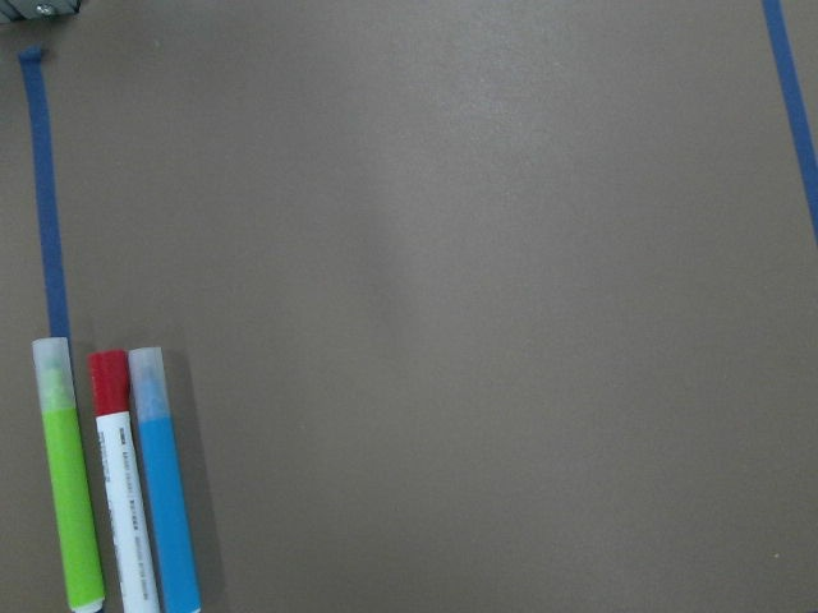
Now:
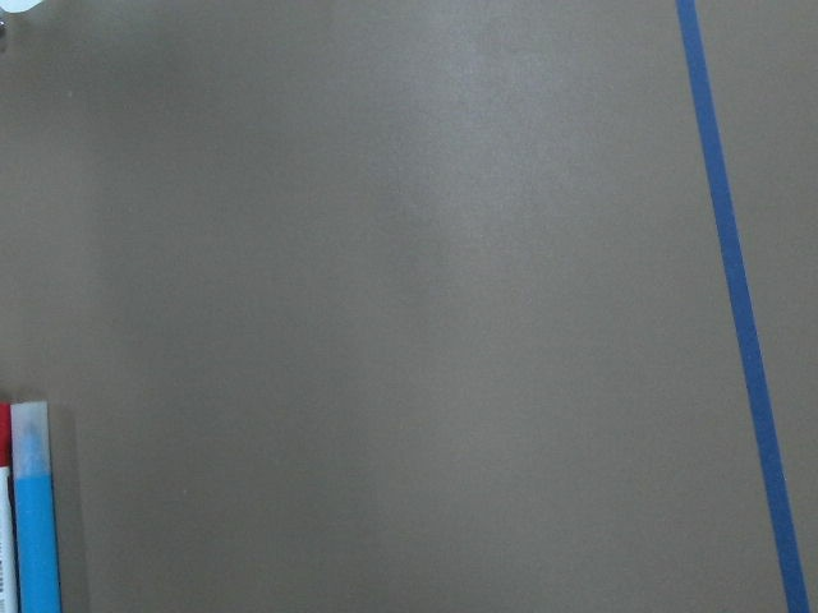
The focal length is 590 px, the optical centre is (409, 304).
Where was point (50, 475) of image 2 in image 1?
[171, 418]
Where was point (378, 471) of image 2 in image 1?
[488, 400]
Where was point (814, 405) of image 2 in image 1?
out of view
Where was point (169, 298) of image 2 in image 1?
[272, 242]
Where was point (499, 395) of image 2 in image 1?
[599, 322]
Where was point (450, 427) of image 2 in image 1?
[554, 354]
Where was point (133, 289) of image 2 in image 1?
[236, 235]
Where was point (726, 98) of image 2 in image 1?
[801, 29]
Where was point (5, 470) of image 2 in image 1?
[126, 415]
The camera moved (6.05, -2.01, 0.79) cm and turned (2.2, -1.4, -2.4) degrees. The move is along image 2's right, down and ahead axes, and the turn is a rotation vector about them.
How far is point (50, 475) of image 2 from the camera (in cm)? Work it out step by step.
Match in image 1: (171, 418)
Lens distortion: small
With the camera's turn undone = (171, 418) rotated by (-2.2, 1.4, 2.4) degrees = (181, 431)
Shift in x = 181 - 50 = 131 px
Pixels from centre = 181 - 409 = -228 px
Depth = (focal length * move right - pixels from centre * move ahead) / shift = (590 * 6.05 - (-228) * 0.79) / 131 = (3569.5 - (-180.12)) / 131 = 3749.62 / 131 = 28.6 cm
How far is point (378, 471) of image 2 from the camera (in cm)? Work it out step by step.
Match in image 1: (488, 400)
Lens distortion: small
With the camera's turn undone = (488, 400) rotated by (-2.2, 1.4, 2.4) degrees = (499, 427)
Shift in x = 499 - 378 = 121 px
Pixels from centre = 499 - 409 = 90 px
Depth = (focal length * move right - pixels from centre * move ahead) / shift = (590 * 6.05 - 90 * 0.79) / 121 = (3569.5 - 71.1) / 121 = 3498.4 / 121 = 28.9 cm
